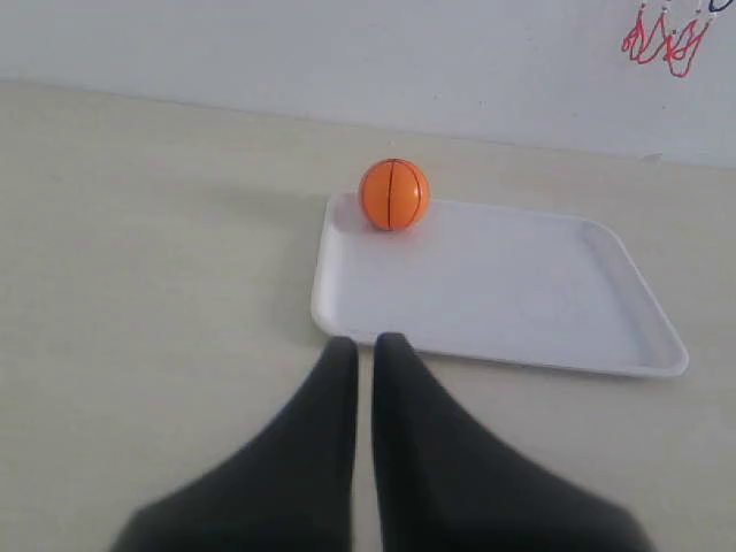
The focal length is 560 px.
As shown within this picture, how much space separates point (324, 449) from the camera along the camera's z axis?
0.239 ft

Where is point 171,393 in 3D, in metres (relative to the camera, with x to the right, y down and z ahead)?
(-0.110, 0.082, 0.324)

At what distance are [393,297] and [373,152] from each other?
24.9cm

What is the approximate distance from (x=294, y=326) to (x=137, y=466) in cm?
13.0

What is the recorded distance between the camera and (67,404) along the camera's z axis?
31.1 centimetres

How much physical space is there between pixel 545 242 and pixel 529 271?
5.5cm

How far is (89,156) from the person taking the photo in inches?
21.06

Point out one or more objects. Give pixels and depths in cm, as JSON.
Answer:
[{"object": "white tray", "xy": [518, 298], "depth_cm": 43.5}, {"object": "orange ball", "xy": [393, 193], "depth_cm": 45.3}]

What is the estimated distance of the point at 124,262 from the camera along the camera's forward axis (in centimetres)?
41.5

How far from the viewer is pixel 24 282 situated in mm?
385

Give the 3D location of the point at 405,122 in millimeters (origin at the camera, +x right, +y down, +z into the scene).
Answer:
(46, -150, 665)

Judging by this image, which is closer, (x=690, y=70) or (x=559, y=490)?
(x=559, y=490)

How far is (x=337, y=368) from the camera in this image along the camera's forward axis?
0.326ft

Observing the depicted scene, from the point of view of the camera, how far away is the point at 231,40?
61.0cm

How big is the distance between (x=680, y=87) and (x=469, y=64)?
0.234 metres

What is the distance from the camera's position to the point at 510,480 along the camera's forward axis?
6.5 cm

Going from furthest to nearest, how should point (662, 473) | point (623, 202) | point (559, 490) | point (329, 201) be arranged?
point (623, 202) → point (329, 201) → point (662, 473) → point (559, 490)

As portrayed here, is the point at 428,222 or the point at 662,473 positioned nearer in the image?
the point at 662,473
